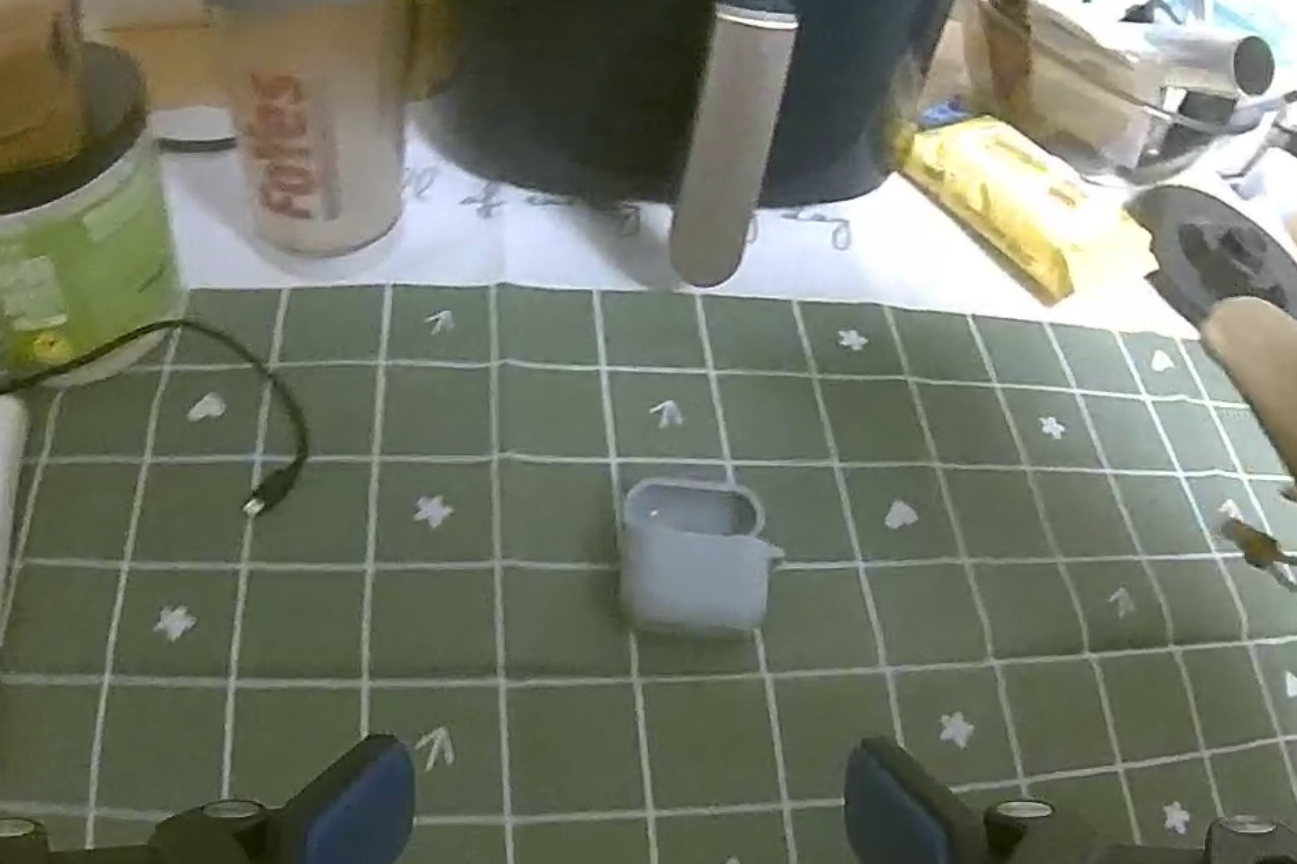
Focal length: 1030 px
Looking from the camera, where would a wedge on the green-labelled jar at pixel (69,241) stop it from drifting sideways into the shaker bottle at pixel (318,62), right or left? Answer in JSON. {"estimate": "right"}
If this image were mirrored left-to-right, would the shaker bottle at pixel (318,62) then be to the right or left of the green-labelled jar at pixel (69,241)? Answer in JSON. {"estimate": "left"}
